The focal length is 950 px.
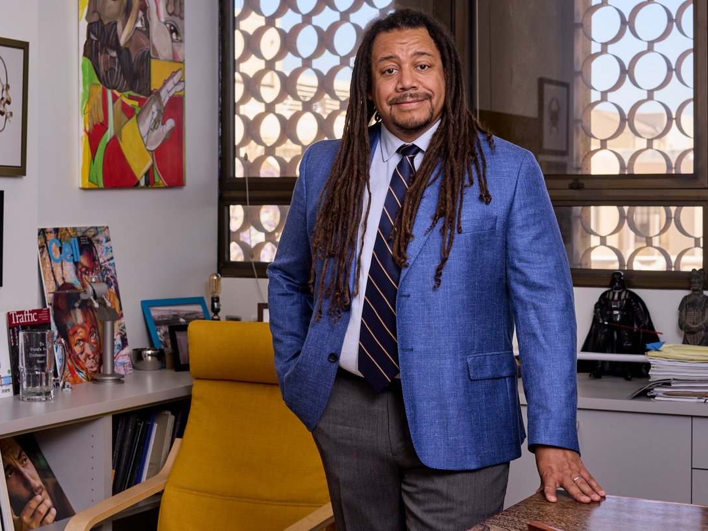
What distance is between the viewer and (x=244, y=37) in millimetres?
3810

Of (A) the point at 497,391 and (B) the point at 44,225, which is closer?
(A) the point at 497,391

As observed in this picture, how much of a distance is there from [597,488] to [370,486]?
44cm

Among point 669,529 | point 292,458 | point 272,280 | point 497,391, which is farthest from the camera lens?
point 292,458

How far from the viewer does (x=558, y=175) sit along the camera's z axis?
340 centimetres

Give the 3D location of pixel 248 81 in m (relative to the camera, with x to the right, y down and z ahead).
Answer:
(-0.42, -0.74, 3.80)

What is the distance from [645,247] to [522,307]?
1730 millimetres

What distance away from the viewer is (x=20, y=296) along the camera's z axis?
289cm

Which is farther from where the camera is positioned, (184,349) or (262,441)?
(184,349)

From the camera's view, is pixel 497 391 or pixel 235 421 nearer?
pixel 497 391

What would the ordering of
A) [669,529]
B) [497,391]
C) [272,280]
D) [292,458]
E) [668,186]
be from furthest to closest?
[668,186] > [292,458] > [272,280] > [497,391] > [669,529]

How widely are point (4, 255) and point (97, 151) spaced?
539 millimetres

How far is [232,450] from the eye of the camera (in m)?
2.78

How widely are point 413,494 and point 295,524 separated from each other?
70 centimetres

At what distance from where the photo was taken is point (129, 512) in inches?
110

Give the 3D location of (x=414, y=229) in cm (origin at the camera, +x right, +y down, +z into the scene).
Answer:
(11, -7, 176)

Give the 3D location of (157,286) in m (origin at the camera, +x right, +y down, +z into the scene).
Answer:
(-0.73, 0.08, 3.53)

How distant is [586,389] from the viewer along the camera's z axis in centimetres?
302

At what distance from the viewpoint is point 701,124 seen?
3.21 metres

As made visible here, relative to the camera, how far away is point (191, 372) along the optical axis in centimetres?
289

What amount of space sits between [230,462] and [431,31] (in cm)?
147

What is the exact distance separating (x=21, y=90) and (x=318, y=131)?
3.96 feet

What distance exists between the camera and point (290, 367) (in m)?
1.95
